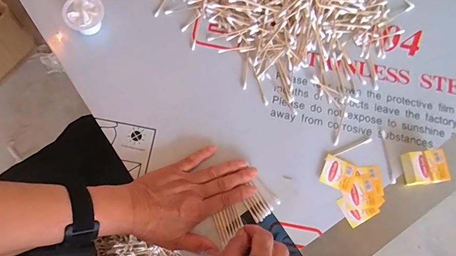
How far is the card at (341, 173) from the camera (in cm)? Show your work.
Edge pixels: (324, 163), (355, 177)
Physical size: about 4.5 cm
Apparent size = sqrt((355 - 324)^2 + (177 - 163)^2) = 34 px
Focal length: about 340 px
Distance = focal length * physical size / apparent size = 340 * 4.5 / 34 = 45.0 cm
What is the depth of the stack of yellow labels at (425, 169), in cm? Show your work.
Edge pixels: (402, 170), (447, 164)
Physical size: about 5.9 cm
Apparent size = sqrt((447 - 402)^2 + (170 - 164)^2) = 45 px
Distance = focal length * physical size / apparent size = 340 * 5.9 / 45 = 44.6 cm
